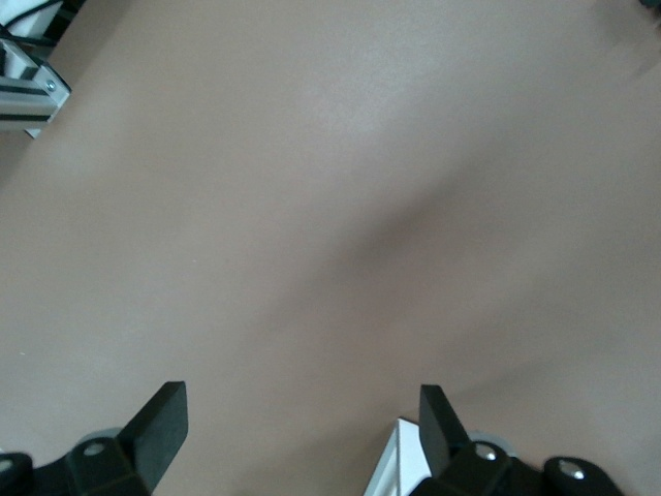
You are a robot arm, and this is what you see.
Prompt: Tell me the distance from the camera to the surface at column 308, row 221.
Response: 46.1 cm

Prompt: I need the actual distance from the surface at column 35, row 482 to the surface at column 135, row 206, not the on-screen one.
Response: 43.2 cm

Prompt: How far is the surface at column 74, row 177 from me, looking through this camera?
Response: 48.4 cm

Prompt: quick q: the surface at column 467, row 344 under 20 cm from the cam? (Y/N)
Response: N

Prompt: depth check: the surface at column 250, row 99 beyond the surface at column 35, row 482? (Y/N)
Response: Y

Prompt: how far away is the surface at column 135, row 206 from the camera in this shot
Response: 48.4 cm

